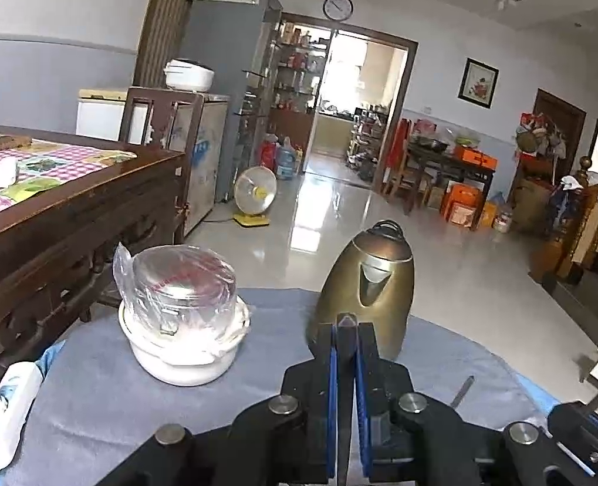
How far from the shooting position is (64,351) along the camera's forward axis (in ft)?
1.399

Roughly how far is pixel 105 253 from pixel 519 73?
5.125m

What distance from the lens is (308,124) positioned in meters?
4.466

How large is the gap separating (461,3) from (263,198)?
362.1cm

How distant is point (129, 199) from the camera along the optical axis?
0.648m

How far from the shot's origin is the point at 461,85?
4007 millimetres

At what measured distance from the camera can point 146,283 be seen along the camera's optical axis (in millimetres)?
399

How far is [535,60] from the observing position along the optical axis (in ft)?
12.025

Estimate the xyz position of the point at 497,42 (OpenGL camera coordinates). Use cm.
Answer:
(253.4, 266.9, -367.9)

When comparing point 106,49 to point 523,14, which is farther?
point 523,14

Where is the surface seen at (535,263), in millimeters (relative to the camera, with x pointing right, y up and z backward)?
(2264, -201, -2933)

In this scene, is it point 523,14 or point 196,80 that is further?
point 523,14

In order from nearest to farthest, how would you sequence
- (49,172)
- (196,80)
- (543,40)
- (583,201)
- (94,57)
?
(49,172) < (94,57) < (196,80) < (583,201) < (543,40)

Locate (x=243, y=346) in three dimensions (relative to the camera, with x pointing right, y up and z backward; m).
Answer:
(-0.091, -0.163, -0.556)

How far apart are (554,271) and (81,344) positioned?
339.6 cm

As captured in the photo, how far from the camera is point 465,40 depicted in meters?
3.754

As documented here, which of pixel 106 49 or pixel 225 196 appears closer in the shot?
pixel 106 49

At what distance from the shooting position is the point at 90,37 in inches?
58.19

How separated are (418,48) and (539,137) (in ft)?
6.895

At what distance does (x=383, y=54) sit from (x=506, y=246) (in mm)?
2936

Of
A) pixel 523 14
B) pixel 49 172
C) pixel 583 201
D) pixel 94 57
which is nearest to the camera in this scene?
pixel 49 172

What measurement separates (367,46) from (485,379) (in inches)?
184.73

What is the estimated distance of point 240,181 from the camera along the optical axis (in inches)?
99.89
